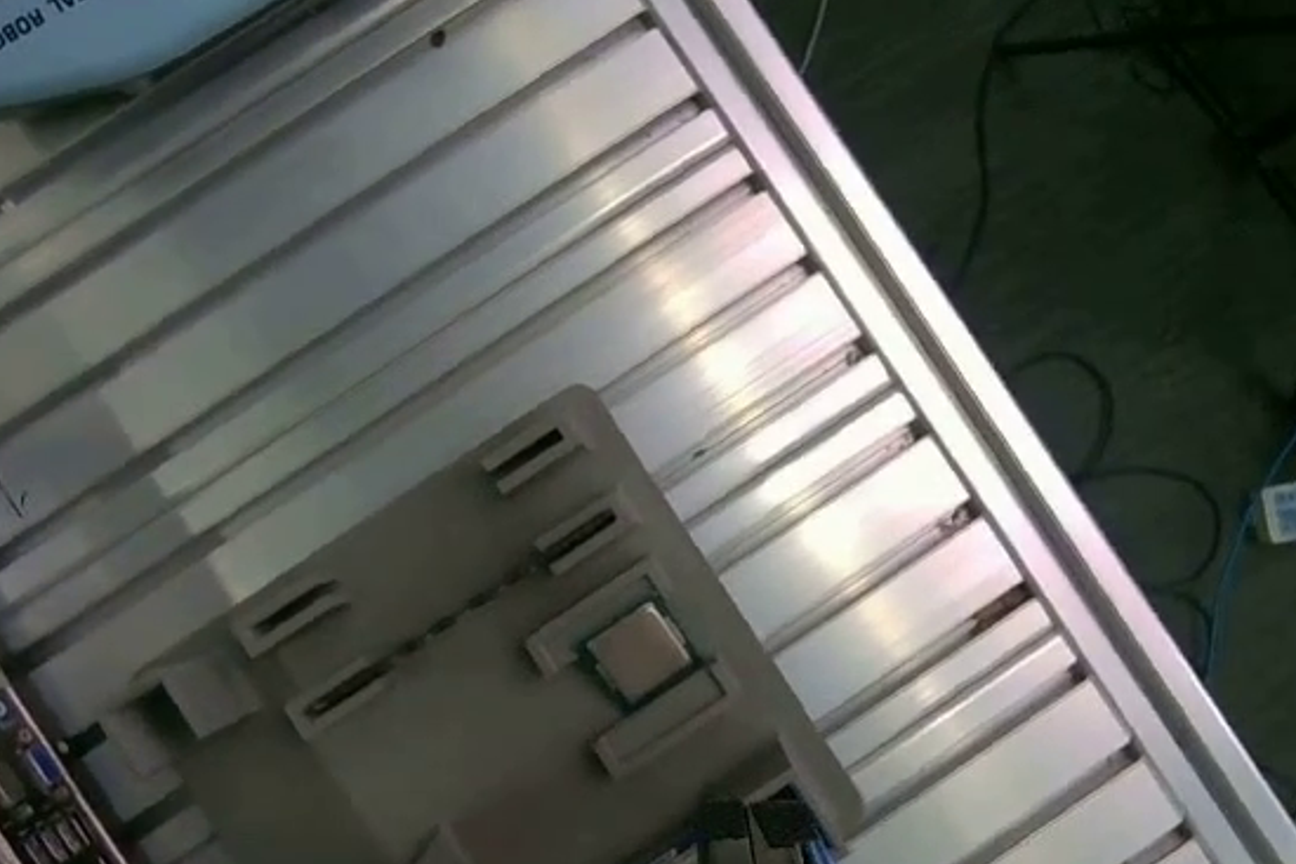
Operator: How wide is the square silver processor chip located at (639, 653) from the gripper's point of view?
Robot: 3.3 cm
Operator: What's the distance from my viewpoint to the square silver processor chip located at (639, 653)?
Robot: 35.8 cm
